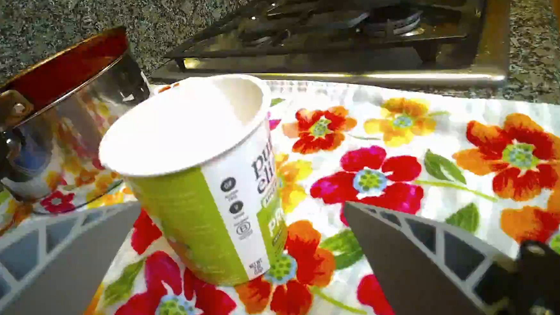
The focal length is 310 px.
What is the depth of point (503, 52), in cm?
25.2
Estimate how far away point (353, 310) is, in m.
0.136
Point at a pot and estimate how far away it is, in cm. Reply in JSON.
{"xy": [31, 134], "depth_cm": 23.8}
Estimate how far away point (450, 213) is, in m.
0.156
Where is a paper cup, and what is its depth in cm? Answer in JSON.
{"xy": [188, 132], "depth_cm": 18.9}
